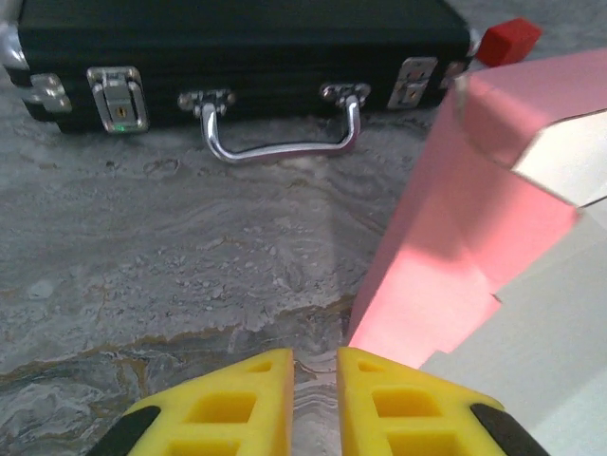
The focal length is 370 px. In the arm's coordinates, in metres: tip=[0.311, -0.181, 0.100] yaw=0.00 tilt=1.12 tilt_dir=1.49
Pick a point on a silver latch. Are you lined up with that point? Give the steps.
Silver latch: pixel (117, 87)
Going straight down, the gripper lands at: (282, 430)
Gap right in the image ≈ -0.103 m
Gap up in the image ≈ 0.157 m
Image right, in the arm's axes = (cos(yaw), sin(yaw)) = (cos(0.00), sin(0.00)) = (1.000, 0.000)
Image up, in the arm's axes = (-sin(yaw), cos(yaw)) = (0.000, 1.000)
Move = gap right × image right + gap up × image up = -0.103 × (1.000, 0.000) + 0.157 × (0.000, 1.000) = (-0.103, 0.157) m
New position = tip + move = (0.311, -0.181) + (-0.103, 0.157) = (0.208, -0.024) m
Distance to move = √((-0.103)² + 0.157²) = 0.188 m
Lined up (within 0.02 m)? 0.188 ≥ 0.02, so no
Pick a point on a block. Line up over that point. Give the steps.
Block: pixel (508, 42)
Going straight down, the gripper lands at: (282, 430)
Gap right in the image ≈ 0.195 m
Gap up in the image ≈ 0.320 m
Image right, in the arm's axes = (cos(yaw), sin(yaw)) = (cos(0.00), sin(0.00)) = (1.000, 0.000)
Image up, in the arm's axes = (-sin(yaw), cos(yaw)) = (0.000, 1.000)
Move = gap right × image right + gap up × image up = 0.195 × (1.000, 0.000) + 0.320 × (0.000, 1.000) = (0.195, 0.320) m
New position = tip + move = (0.311, -0.181) + (0.195, 0.320) = (0.506, 0.139) m
Distance to move = √(0.195² + 0.320²) = 0.375 m
Lined up to begin with (within 0.02 m)? 0.375 ≥ 0.02, so no
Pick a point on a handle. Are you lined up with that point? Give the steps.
Handle: pixel (210, 104)
Going straight down, the gripper lands at: (282, 430)
Gap right in the image ≈ -0.055 m
Gap up in the image ≈ 0.168 m
Image right, in the arm's axes = (cos(yaw), sin(yaw)) = (cos(0.00), sin(0.00)) = (1.000, 0.000)
Image up, in the arm's axes = (-sin(yaw), cos(yaw)) = (0.000, 1.000)
Move = gap right × image right + gap up × image up = -0.055 × (1.000, 0.000) + 0.168 × (0.000, 1.000) = (-0.055, 0.168) m
New position = tip + move = (0.311, -0.181) + (-0.055, 0.168) = (0.256, -0.013) m
Distance to move = √((-0.055)² + 0.168²) = 0.177 m
Lined up (within 0.02 m)? 0.177 ≥ 0.02, so no
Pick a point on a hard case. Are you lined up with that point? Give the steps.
Hard case: pixel (119, 66)
Going straight down, the gripper lands at: (282, 430)
Gap right in the image ≈ -0.101 m
Gap up in the image ≈ 0.162 m
Image right, in the arm's axes = (cos(yaw), sin(yaw)) = (cos(0.00), sin(0.00)) = (1.000, 0.000)
Image up, in the arm's axes = (-sin(yaw), cos(yaw)) = (0.000, 1.000)
Move = gap right × image right + gap up × image up = -0.101 × (1.000, 0.000) + 0.162 × (0.000, 1.000) = (-0.101, 0.162) m
New position = tip + move = (0.311, -0.181) + (-0.101, 0.162) = (0.210, -0.019) m
Distance to move = √((-0.101)² + 0.162²) = 0.191 m
Lined up (within 0.02 m)? 0.191 ≥ 0.02, so no
